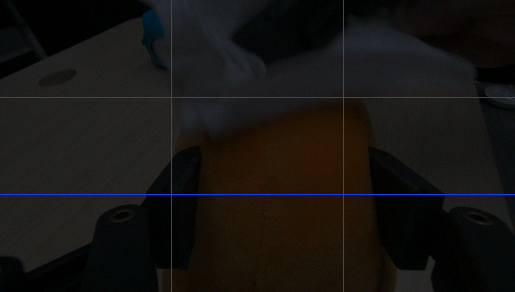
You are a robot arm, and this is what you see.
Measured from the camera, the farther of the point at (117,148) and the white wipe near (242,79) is the point at (117,148).
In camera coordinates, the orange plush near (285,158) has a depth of 3.0 inches.
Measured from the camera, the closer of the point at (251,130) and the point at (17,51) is the point at (251,130).
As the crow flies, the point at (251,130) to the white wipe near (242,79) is 0.7 inches.
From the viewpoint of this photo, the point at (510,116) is 49.2 inches away.
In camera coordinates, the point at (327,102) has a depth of 3.9 inches.
